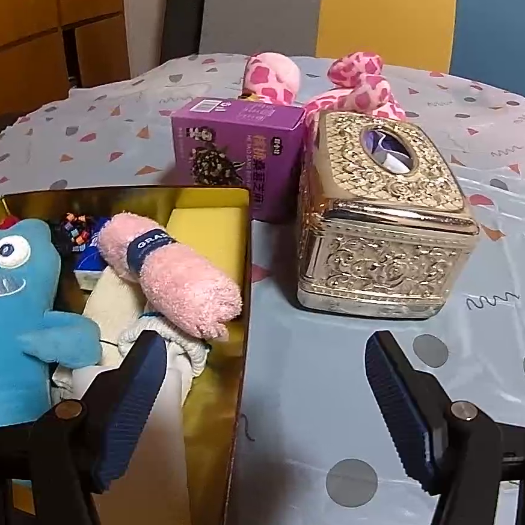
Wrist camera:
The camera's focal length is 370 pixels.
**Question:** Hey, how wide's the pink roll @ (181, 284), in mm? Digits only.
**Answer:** 42

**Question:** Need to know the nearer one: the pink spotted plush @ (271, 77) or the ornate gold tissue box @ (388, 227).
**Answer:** ornate gold tissue box

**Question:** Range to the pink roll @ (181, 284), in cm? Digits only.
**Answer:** 19.7

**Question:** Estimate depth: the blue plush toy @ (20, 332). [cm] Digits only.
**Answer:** 18.2

